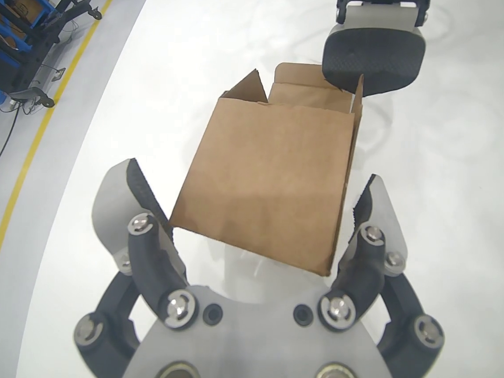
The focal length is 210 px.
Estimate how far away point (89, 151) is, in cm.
25.3
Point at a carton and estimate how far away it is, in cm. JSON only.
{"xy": [274, 168], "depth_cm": 10.3}
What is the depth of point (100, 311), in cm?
6.6
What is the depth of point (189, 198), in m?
0.110
